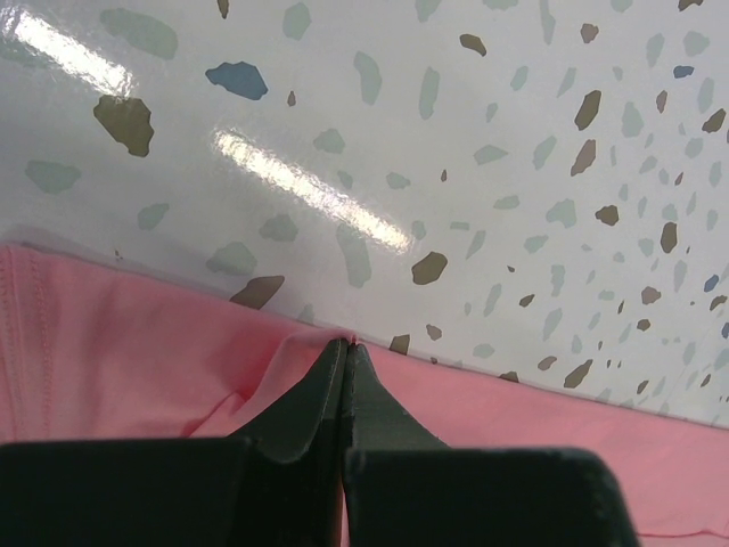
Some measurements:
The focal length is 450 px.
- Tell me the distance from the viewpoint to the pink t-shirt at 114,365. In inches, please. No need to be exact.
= 6
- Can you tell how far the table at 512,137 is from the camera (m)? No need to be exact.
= 0.20
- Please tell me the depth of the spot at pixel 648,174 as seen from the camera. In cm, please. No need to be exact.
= 25
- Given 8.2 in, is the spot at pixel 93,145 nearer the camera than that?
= Yep.
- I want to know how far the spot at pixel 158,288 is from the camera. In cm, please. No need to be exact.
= 15
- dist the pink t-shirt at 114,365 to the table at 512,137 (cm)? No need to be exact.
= 19
